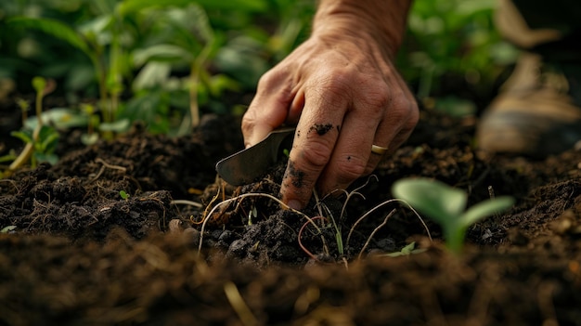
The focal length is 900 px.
If I'm looking through this camera, how far away is the leafy plant stem at pixel <35, 133>? Tell me briefly.
Answer:
Around 26.1 in.
Which is closest to the camera between the small sprout at pixel <447, 207> and the garden trowel at pixel <255, 158>? Tell me briefly.
Answer:
The small sprout is closest.
Give the depth of pixel <549, 146> relative to the camera. Tell me briefly.
Answer:
I'd say 33.3 in.
